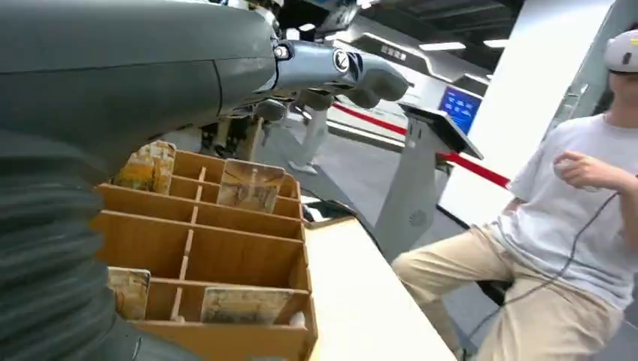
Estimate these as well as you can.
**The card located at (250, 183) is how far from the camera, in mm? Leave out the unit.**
262

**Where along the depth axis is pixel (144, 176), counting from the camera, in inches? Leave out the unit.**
9.5

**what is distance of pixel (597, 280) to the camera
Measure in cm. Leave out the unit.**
53.6

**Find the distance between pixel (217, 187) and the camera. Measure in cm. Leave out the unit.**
26.1

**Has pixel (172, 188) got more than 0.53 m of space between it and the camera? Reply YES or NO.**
NO

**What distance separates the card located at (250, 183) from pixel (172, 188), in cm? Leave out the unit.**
6.0

